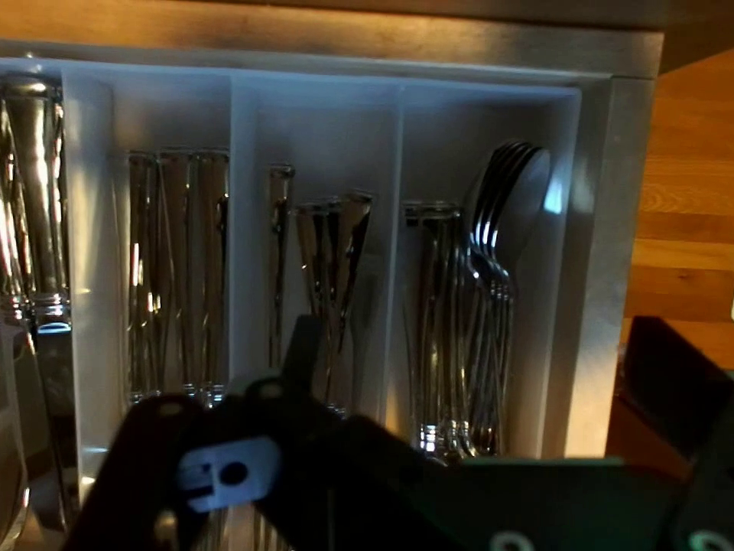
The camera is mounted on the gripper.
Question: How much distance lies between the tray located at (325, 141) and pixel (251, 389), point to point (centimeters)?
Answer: 18.0 centimeters

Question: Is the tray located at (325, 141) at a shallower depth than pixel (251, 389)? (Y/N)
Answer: N

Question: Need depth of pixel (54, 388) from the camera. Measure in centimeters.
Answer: 28.3 centimeters

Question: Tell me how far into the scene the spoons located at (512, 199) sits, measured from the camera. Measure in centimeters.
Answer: 24.8 centimeters

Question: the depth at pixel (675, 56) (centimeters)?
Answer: 25.5 centimeters

